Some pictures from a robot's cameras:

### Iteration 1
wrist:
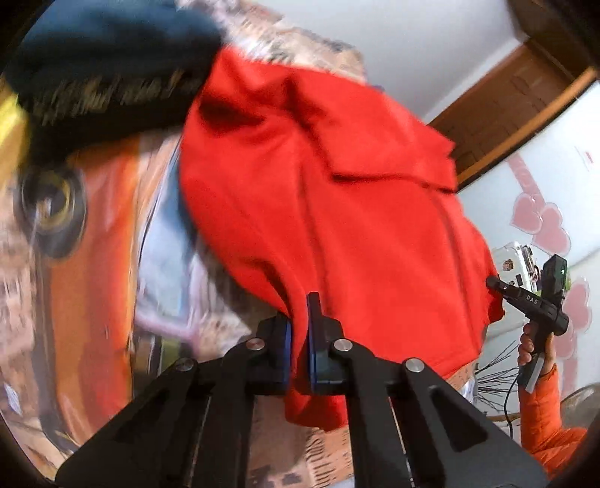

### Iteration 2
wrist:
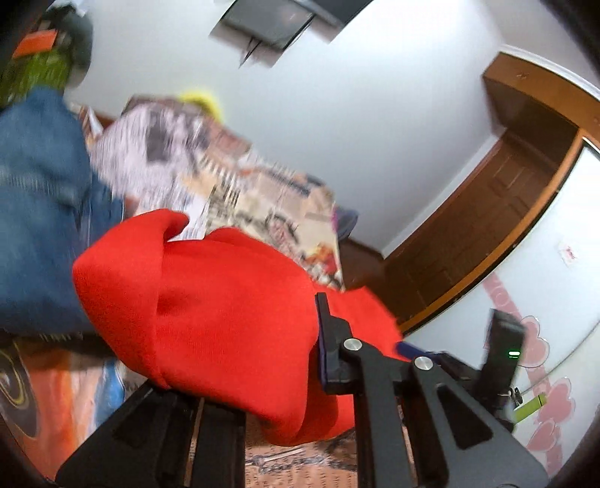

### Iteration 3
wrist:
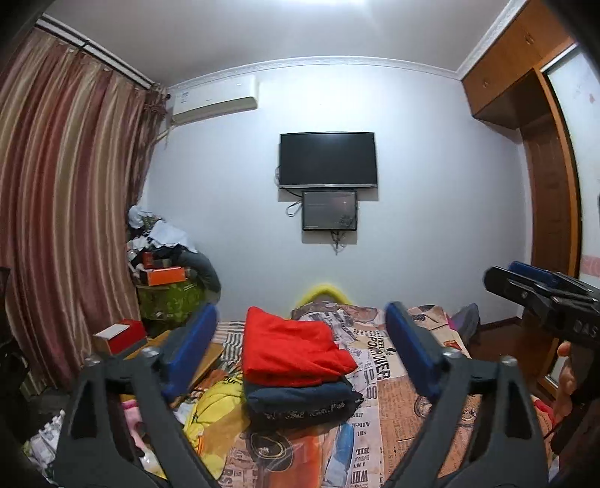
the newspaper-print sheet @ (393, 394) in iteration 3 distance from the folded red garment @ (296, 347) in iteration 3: 11.7 inches
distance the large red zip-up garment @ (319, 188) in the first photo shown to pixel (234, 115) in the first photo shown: 4.4 inches
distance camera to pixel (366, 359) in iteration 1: 2.7 inches
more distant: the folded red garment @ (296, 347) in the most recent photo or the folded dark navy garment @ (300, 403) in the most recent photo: The folded red garment
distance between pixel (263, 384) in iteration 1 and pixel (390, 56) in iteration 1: 76.2 inches
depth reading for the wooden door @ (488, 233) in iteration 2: 56.5 inches
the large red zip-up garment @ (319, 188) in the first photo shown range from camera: 7.8 inches
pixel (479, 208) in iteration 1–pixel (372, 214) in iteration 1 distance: 50.2 inches
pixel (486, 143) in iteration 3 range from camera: 58.3 inches
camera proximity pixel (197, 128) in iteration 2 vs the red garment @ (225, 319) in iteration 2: The red garment @ (225, 319) in iteration 2
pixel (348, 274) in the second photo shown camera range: 69.3 inches
